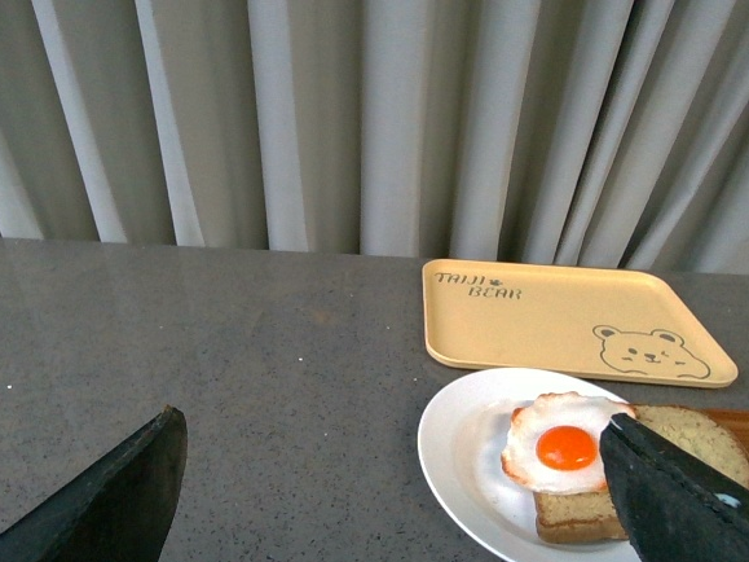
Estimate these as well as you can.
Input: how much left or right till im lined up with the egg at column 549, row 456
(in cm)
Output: Centering the tool tip on the egg at column 549, row 456 calls for a sideways translation of 13.8 cm to the right.
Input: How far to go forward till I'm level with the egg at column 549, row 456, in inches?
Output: The gripper's remaining advance to be level with the egg at column 549, row 456 is 7.5 in.
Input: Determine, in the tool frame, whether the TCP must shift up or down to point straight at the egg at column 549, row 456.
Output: In the gripper frame, pointing straight at the egg at column 549, row 456 requires the gripper to move down.
